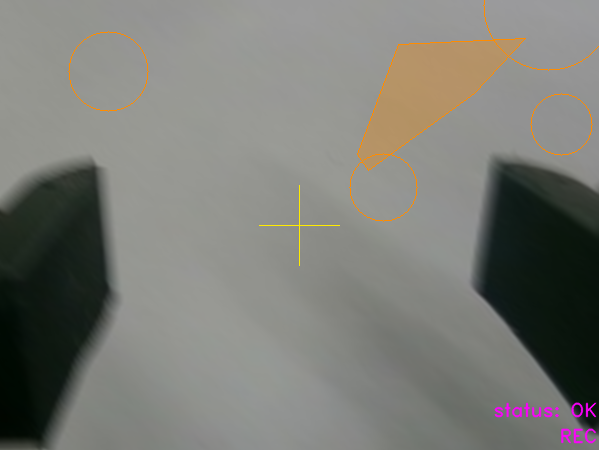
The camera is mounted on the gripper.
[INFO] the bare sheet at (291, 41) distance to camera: 20 cm
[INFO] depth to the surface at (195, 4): 22 cm
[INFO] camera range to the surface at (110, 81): 21 cm
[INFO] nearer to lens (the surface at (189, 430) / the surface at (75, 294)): the surface at (75, 294)
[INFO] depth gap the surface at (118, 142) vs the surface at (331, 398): 5 cm
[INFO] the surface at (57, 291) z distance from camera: 8 cm
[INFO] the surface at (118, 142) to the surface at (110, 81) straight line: 3 cm
